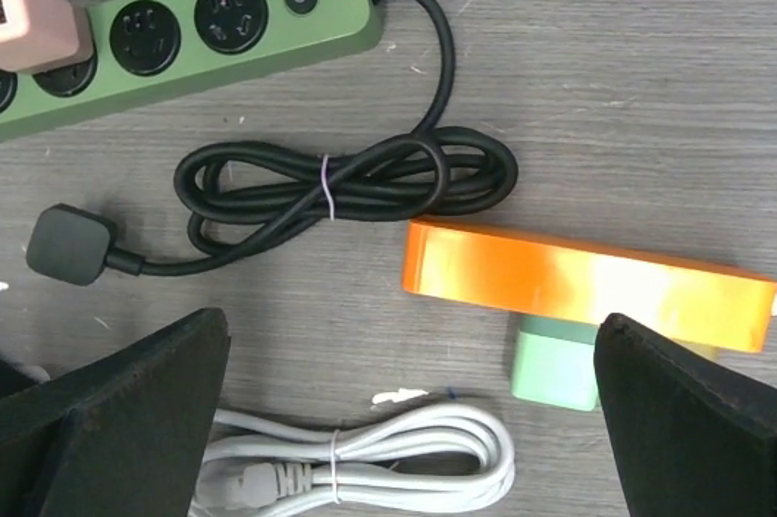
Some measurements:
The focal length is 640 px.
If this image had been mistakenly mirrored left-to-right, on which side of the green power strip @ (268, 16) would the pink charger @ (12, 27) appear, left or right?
Right

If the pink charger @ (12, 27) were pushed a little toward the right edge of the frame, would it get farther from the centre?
No

